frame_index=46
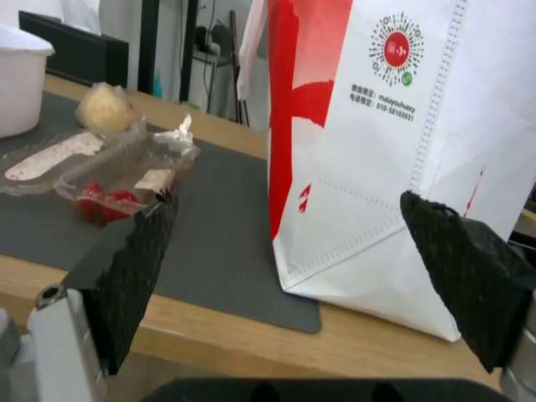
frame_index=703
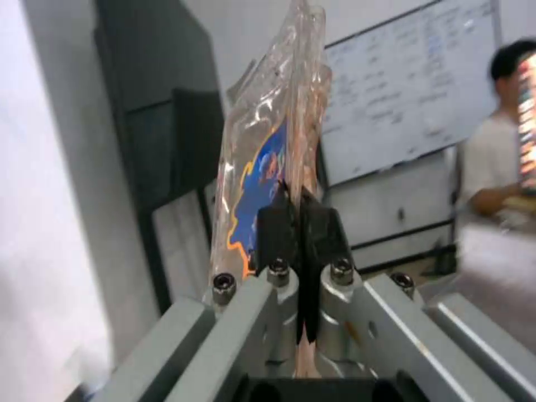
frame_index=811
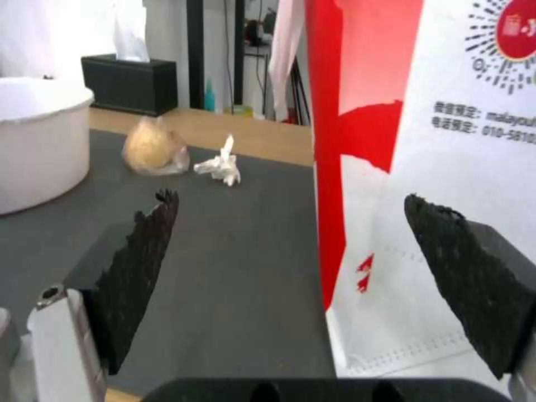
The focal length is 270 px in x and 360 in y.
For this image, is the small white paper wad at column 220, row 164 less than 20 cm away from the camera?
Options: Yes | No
No
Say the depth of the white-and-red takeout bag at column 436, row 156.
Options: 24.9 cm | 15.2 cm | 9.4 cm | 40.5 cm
15.2 cm
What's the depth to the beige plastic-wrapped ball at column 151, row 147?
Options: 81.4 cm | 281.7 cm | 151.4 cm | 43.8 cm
43.8 cm
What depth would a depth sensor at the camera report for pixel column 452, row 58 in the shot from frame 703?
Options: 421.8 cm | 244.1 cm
244.1 cm
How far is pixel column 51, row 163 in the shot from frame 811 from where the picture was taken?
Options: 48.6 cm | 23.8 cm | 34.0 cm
34.0 cm
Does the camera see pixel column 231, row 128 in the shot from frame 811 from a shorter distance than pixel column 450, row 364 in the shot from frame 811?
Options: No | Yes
No
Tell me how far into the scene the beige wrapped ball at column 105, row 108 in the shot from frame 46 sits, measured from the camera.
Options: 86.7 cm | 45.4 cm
45.4 cm
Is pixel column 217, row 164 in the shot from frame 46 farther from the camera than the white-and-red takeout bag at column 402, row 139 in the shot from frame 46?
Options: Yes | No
Yes
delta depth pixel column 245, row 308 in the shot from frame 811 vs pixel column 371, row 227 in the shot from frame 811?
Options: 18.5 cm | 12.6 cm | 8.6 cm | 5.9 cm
8.6 cm
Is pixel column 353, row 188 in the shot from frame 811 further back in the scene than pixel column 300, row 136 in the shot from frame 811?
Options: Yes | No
No
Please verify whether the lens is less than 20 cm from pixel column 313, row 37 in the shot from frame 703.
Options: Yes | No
Yes
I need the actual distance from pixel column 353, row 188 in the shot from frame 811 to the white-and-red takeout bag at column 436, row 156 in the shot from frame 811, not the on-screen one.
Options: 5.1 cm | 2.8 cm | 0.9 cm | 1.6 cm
5.1 cm
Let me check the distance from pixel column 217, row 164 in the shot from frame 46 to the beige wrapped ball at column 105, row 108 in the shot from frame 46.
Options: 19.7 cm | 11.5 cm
19.7 cm
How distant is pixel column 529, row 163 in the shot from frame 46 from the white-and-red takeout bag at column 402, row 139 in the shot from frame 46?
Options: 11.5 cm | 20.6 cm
11.5 cm
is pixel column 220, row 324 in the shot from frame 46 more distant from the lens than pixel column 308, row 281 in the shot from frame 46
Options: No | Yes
No
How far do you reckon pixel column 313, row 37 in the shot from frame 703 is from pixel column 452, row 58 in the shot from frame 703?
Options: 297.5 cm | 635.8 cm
297.5 cm
